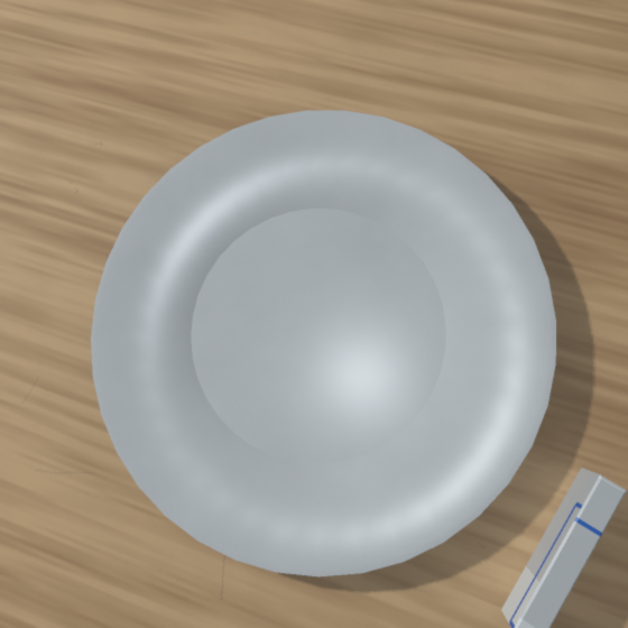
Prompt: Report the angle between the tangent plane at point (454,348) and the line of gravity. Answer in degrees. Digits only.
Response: 70

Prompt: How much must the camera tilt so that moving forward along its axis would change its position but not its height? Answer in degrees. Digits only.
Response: 80

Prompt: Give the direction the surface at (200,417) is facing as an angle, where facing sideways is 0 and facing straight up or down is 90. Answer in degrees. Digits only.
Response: 69

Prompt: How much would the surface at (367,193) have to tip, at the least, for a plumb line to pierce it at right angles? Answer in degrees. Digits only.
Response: 21

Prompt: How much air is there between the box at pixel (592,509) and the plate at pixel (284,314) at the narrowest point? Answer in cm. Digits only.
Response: 2.6

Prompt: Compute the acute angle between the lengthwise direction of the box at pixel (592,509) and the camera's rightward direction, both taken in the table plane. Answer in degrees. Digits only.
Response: 59

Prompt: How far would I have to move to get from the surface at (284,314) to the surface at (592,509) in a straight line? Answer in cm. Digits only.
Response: 15.5

